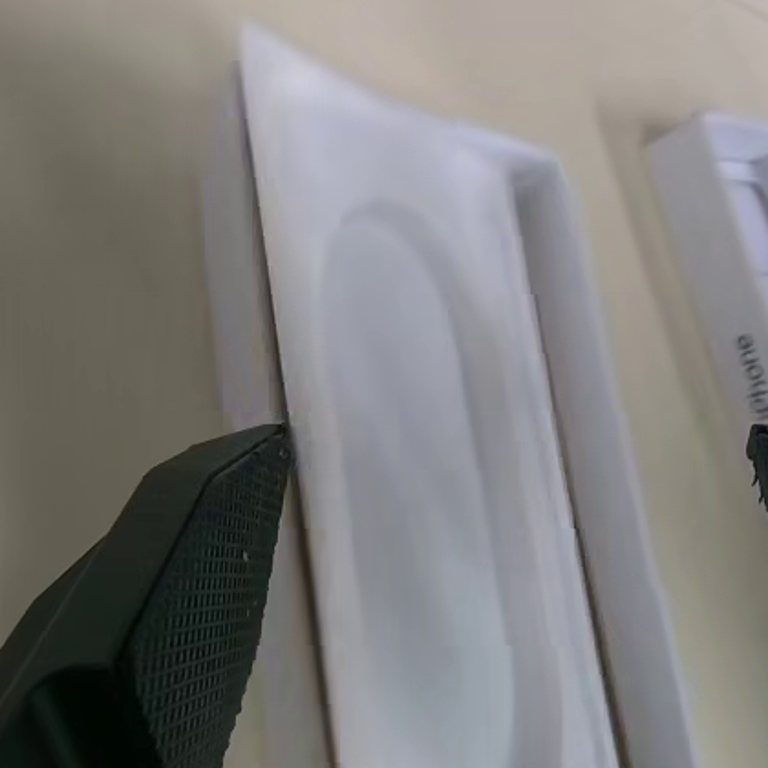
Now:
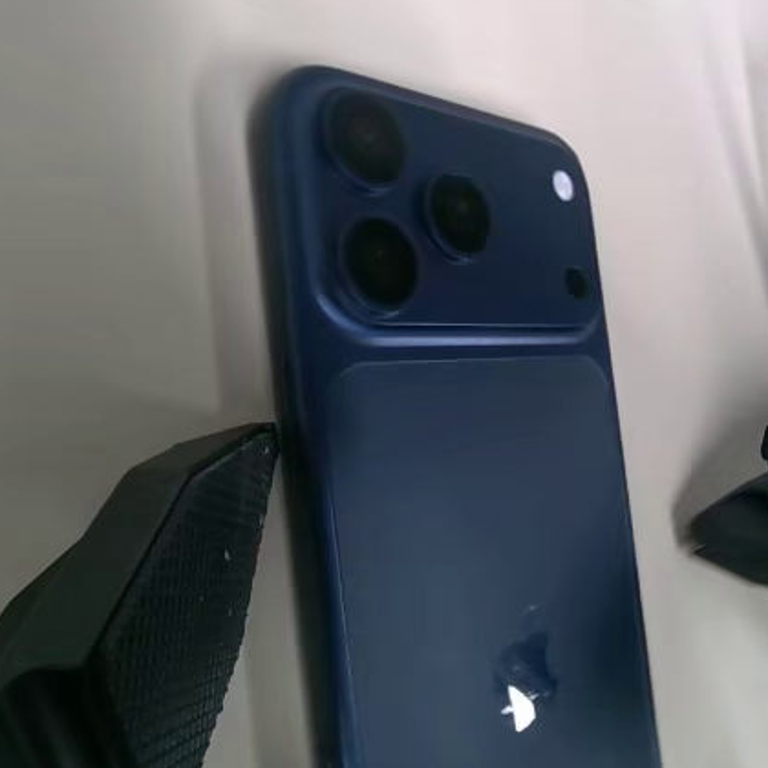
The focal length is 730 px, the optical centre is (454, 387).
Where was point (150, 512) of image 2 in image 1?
on the gripper
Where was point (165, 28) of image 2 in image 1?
out of view
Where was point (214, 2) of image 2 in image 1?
out of view
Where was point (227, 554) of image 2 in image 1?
on the gripper
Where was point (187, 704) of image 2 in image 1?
on the gripper
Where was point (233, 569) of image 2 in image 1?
on the gripper
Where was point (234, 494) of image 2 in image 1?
on the gripper
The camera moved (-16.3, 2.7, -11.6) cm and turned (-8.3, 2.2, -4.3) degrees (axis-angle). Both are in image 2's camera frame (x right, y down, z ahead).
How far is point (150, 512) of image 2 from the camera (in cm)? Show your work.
Same point in image 1: it moves with the camera, so can't triangulate
Depth ≈ 6.9 cm
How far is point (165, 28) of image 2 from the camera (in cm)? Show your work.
Same point in image 1: out of view, so can't triangulate
Depth ≈ 10.1 cm
